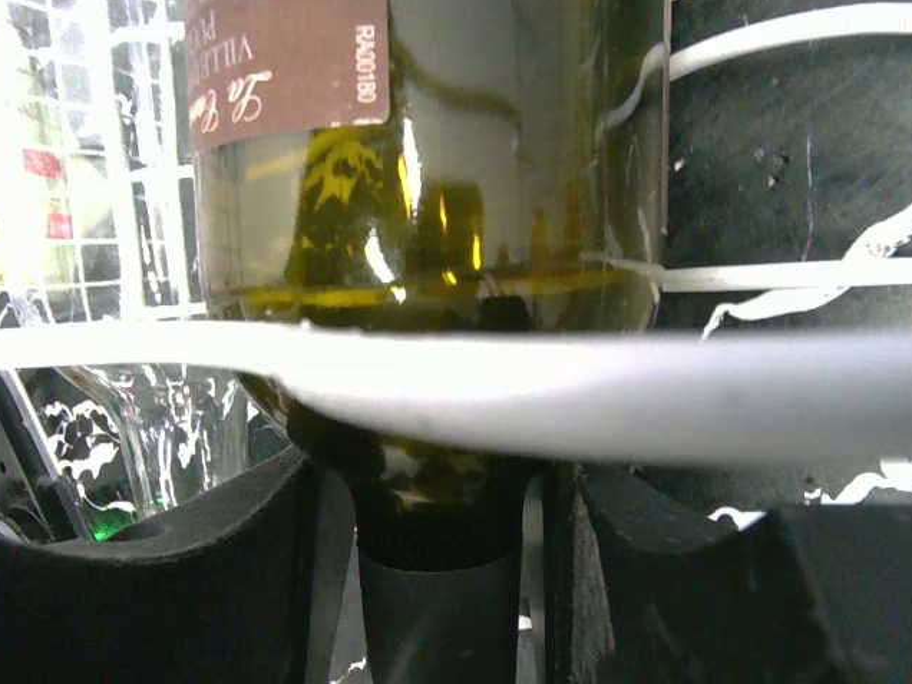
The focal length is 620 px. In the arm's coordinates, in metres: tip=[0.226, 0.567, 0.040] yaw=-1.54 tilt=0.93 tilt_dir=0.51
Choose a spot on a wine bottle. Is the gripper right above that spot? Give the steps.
Wine bottle: at (430, 138)
Where the gripper would land: (475, 409)
Offset right in the image ≈ 0.038 m, after correcting for the viewing angle (in raw pixels, the point is left of the landing spot)
Offset up in the image ≈ 0.050 m
Image right, in the arm's axes = (cos(yaw), sin(yaw)) = (cos(-1.54), sin(-1.54)) = (0.031, -1.000)
Image up, in the arm's axes = (-sin(yaw), cos(yaw)) = (1.000, 0.031)
Move = offset right · image right + offset up · image up = 0.038 · (0.031, -1.000) + 0.050 · (1.000, 0.031) = (0.051, -0.036) m
New position = tip + move = (0.226, 0.567) + (0.051, -0.036) = (0.277, 0.531) m
Distance to move = √(0.051² + (-0.036)²) = 0.062 m
Lined up (within 0.02 m)? 0.062 ≥ 0.02, so no
